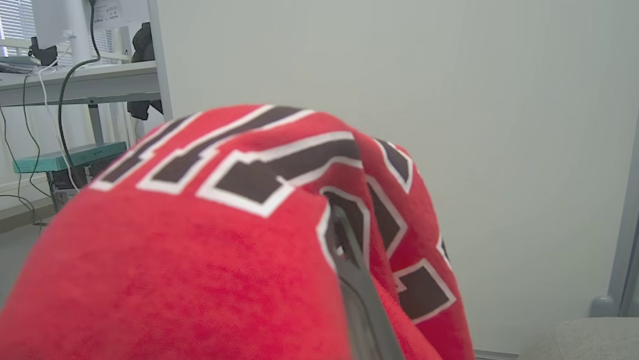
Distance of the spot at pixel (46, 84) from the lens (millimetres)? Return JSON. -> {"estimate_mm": 861}
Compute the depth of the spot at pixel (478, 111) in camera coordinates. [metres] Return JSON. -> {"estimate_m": 0.612}
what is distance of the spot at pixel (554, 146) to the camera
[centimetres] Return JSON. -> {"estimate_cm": 59.8}
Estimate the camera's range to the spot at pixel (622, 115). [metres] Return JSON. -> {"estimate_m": 0.559}
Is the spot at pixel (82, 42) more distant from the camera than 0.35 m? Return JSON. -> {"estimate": true}
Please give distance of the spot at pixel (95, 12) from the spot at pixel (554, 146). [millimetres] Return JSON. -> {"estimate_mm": 1164}
